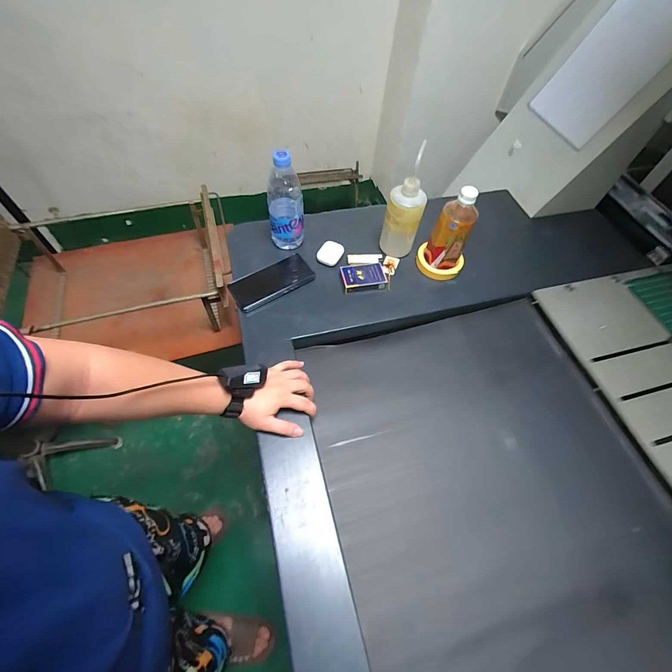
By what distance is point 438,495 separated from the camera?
0.538 metres

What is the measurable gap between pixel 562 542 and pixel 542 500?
0.057m

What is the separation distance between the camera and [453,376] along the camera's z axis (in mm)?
653

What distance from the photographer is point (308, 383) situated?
57.8 centimetres

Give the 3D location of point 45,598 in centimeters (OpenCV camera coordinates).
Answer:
(-20.8, 18.8, 24.7)

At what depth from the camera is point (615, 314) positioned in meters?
0.700

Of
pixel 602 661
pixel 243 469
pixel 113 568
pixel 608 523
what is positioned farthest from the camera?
pixel 243 469

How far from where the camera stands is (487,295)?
738mm

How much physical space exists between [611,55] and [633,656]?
1091 mm

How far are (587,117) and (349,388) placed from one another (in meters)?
0.820

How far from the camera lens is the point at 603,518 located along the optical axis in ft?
1.699

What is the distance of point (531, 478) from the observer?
0.547 metres

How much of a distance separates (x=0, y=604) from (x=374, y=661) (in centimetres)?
42.7

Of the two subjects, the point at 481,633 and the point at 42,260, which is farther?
the point at 42,260

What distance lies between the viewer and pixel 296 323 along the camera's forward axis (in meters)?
0.671

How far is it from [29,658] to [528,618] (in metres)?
0.550

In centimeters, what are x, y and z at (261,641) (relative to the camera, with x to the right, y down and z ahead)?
(-22.0, 90.0, 101.5)

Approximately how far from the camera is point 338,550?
0.479 meters

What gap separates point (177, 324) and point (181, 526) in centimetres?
57.7

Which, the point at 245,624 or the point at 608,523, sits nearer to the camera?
the point at 608,523

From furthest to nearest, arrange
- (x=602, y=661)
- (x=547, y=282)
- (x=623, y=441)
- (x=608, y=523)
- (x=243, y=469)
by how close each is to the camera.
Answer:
(x=243, y=469) > (x=547, y=282) > (x=623, y=441) > (x=608, y=523) > (x=602, y=661)

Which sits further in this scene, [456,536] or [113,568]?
[456,536]

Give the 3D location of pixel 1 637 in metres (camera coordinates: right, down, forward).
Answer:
(-0.206, 0.185, 0.212)
